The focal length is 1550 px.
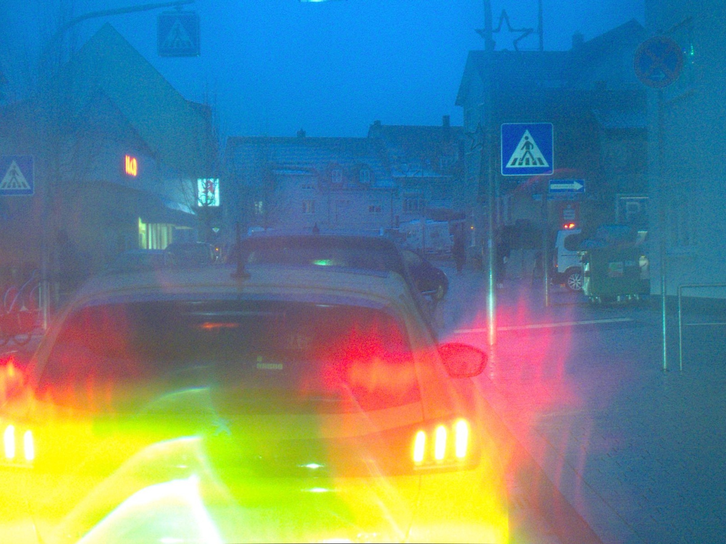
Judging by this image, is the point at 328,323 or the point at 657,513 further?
the point at 657,513

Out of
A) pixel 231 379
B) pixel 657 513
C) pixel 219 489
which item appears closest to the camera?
pixel 219 489

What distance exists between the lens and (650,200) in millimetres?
34546

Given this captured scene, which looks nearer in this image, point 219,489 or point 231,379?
point 219,489

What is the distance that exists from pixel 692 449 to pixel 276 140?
203 feet

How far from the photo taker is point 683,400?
14.0m

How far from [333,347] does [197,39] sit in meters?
24.4

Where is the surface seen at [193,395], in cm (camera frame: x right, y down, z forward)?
(-48, 35, 440)

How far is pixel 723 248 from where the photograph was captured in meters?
25.3

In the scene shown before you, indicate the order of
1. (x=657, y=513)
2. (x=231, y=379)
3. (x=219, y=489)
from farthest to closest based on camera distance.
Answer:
(x=657, y=513), (x=231, y=379), (x=219, y=489)

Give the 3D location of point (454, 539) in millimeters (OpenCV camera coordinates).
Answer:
(257, 742, 4346)

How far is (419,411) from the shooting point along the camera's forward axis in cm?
440

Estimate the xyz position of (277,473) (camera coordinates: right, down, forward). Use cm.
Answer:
(-24, 55, 429)

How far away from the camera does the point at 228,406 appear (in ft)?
14.4

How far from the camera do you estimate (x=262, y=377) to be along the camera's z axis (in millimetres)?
4575

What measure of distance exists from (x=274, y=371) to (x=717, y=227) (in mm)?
21944

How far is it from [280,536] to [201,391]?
1.71 feet

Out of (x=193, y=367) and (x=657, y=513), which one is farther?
(x=657, y=513)

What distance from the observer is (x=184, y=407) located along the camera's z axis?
4.41 m

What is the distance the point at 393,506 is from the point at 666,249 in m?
25.4

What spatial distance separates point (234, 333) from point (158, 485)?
635 millimetres

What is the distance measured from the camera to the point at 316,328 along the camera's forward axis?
4.75 metres

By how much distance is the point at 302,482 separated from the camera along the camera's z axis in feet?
13.9
